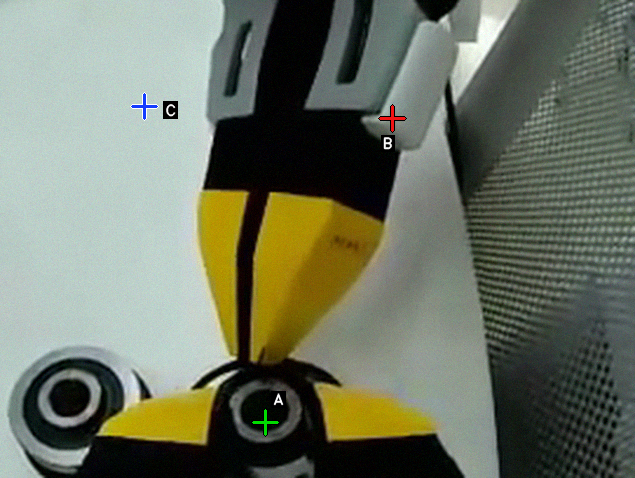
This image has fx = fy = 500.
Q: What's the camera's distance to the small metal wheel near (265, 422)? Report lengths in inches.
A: 5.1 in
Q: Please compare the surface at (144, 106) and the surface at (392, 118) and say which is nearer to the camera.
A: The surface at (392, 118)
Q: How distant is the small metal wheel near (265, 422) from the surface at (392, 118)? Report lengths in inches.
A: 3.4 in
